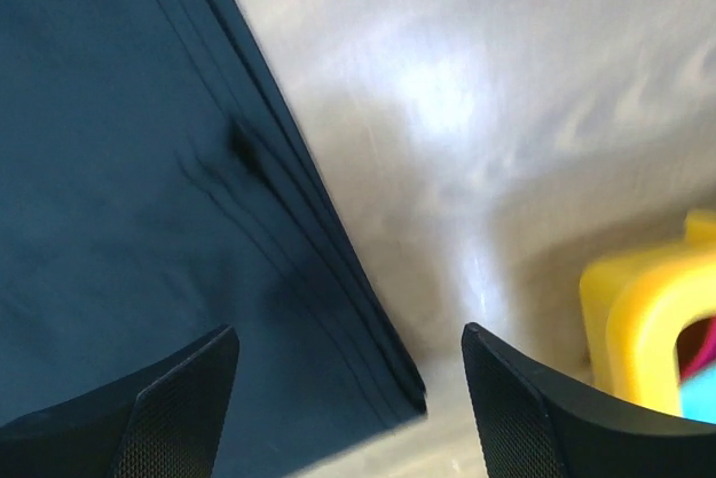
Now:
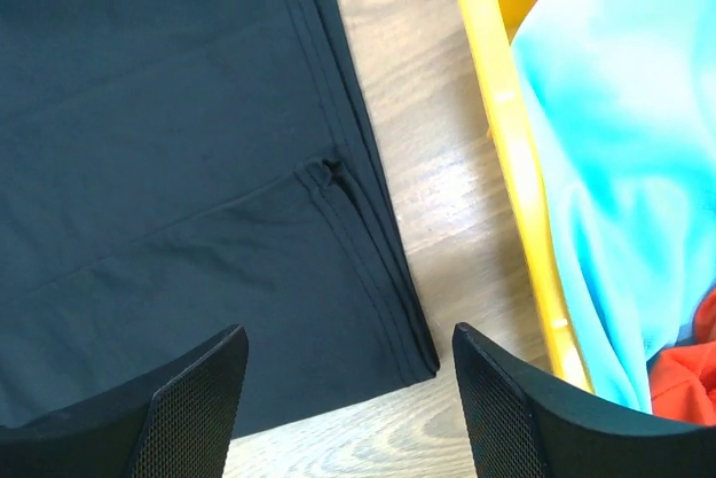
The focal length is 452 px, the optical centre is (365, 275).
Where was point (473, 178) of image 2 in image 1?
hidden
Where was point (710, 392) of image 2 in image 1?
out of view
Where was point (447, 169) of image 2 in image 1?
hidden
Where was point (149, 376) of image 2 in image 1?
on the gripper
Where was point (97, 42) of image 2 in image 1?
out of view
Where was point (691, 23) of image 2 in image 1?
out of view
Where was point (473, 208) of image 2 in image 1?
hidden
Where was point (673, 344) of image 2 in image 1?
out of view
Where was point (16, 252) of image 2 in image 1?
out of view
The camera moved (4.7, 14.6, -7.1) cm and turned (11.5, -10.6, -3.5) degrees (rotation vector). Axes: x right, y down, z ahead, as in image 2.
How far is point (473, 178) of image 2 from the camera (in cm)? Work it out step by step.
Match in image 1: hidden, so can't triangulate
Estimated depth ≈ 22.2 cm
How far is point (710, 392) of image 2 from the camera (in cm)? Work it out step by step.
Match in image 1: out of view, so can't triangulate
Estimated depth ≈ 17.4 cm
